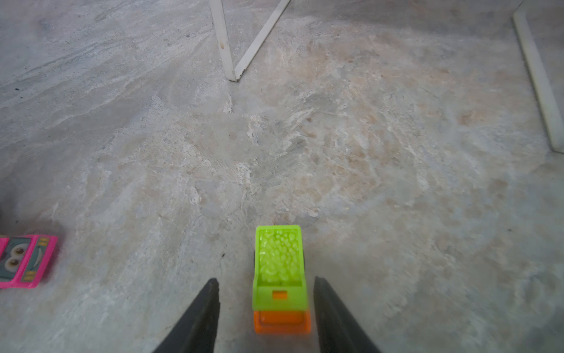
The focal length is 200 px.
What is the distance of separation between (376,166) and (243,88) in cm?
14.5

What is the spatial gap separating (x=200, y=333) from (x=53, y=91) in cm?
30.2

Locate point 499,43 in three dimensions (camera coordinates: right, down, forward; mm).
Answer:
(255, -135, 217)

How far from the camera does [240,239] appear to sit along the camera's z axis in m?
0.135

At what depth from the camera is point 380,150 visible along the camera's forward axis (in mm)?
163

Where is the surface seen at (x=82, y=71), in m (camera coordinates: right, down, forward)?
(-0.221, -0.119, 0.238)

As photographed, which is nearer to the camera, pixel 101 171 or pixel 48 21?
pixel 101 171

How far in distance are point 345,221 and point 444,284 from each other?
0.062 m

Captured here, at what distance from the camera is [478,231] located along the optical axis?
0.130m

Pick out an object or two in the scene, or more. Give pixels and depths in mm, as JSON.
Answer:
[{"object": "green-and-orange truck", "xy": [279, 274], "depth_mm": 96}]

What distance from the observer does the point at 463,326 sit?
0.108 m

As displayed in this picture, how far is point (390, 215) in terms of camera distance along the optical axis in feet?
0.451

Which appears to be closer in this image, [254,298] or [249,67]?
[254,298]

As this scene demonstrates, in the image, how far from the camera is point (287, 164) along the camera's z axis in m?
0.161

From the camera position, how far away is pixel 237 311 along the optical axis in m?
0.116

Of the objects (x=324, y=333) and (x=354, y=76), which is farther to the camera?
(x=354, y=76)

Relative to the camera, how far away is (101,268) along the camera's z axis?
0.132m

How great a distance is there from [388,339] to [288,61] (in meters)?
0.238
